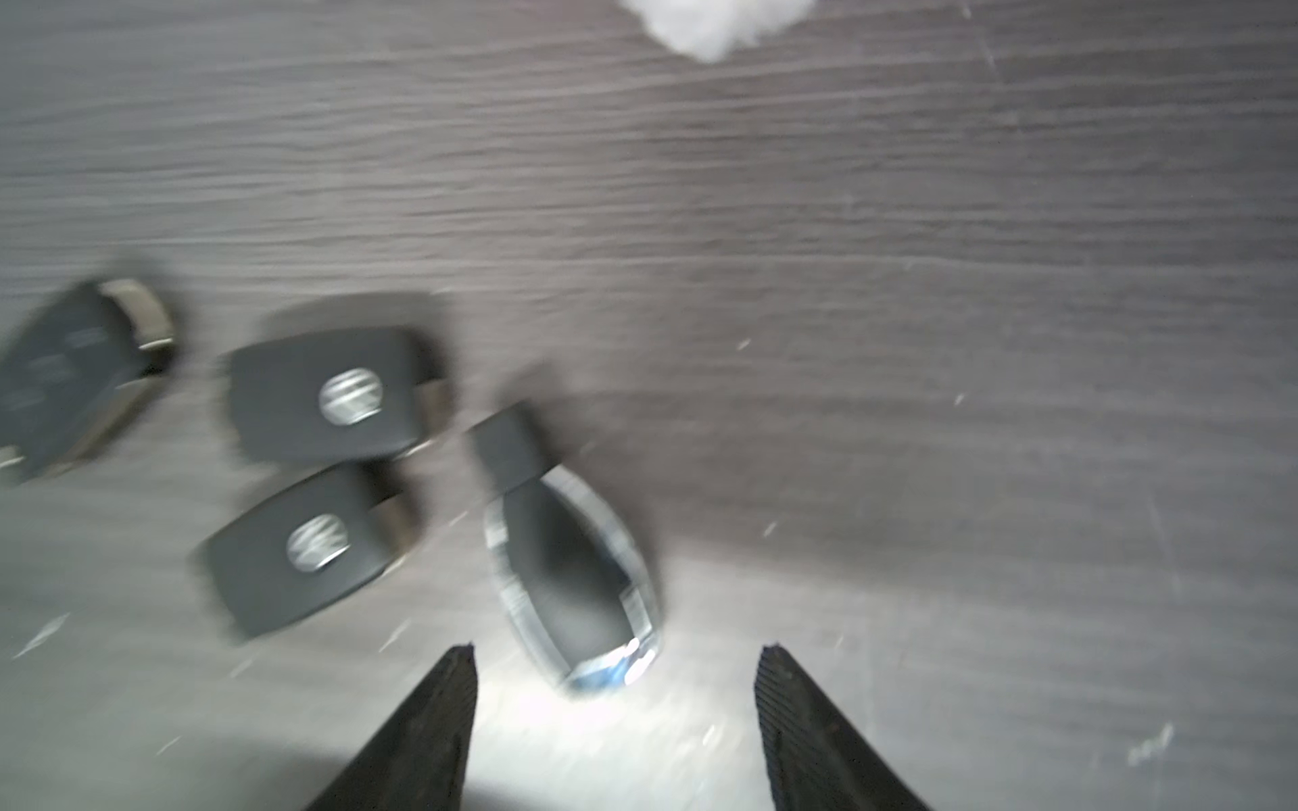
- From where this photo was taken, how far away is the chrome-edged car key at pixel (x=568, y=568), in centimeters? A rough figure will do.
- 11 cm
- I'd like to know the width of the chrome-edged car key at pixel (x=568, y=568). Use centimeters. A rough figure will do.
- 4 cm
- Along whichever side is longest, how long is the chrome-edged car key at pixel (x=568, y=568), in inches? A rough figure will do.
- 3 in
